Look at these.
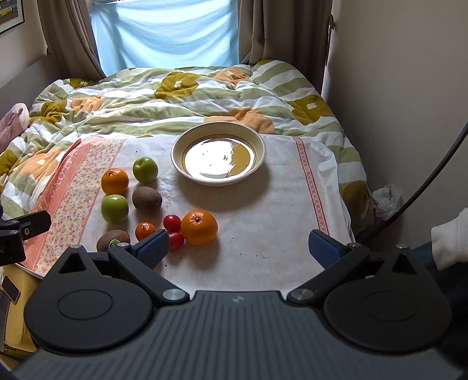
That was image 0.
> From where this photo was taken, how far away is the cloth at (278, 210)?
388 mm
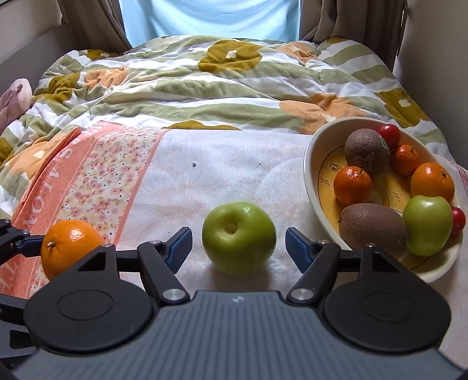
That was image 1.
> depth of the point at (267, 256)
144 mm
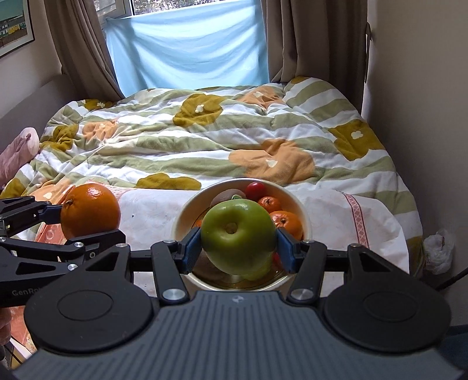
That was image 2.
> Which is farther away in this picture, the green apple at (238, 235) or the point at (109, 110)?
The point at (109, 110)
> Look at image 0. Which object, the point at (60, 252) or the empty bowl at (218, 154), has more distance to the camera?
The empty bowl at (218, 154)
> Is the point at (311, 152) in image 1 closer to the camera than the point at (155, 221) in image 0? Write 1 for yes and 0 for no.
1
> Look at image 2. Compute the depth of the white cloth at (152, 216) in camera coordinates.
370 mm
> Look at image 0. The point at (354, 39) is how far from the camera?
878 mm
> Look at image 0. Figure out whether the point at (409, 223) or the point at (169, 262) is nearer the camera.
The point at (169, 262)
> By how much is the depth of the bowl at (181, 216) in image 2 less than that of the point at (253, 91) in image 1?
320 mm
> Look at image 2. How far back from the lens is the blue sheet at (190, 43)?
1246 mm
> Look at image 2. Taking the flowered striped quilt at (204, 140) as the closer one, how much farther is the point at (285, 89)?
297 mm
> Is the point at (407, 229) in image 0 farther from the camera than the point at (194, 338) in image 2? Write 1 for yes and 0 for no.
1
